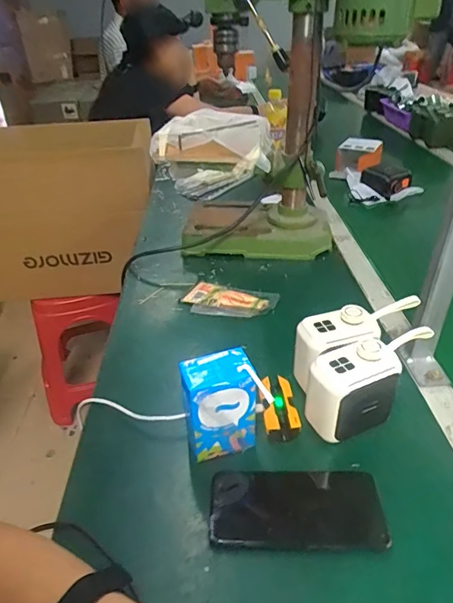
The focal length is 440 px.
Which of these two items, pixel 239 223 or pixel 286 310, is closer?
pixel 286 310

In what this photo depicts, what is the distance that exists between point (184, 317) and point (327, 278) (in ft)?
0.876

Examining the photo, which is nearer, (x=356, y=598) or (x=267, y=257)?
(x=356, y=598)

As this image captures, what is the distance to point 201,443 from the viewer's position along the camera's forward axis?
1.444 feet

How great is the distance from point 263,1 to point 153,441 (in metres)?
0.646

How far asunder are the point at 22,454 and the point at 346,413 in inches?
53.09

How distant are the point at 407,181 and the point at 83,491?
0.999 meters

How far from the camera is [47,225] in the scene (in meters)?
1.228

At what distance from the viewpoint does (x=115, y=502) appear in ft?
1.398

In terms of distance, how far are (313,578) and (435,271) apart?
33.9 cm

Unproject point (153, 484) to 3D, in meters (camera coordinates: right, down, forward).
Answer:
(-0.072, 0.183, 0.438)

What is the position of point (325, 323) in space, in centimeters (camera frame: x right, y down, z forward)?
(11.3, 2.5, 50.1)

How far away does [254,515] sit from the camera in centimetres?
49.4

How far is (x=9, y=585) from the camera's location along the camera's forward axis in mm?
315

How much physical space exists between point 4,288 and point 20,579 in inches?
47.08

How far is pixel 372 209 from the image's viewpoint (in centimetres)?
106.9

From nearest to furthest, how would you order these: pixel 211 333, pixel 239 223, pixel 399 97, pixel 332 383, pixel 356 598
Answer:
pixel 356 598 → pixel 332 383 → pixel 211 333 → pixel 239 223 → pixel 399 97

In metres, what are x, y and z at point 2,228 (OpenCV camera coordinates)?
(-0.624, -0.202, 1.225)

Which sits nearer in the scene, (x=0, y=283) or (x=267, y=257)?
(x=267, y=257)

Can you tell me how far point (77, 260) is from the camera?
1288 millimetres

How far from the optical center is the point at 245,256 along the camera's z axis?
833 mm

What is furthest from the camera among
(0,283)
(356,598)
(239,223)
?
(0,283)

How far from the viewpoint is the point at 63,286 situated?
135.6 cm
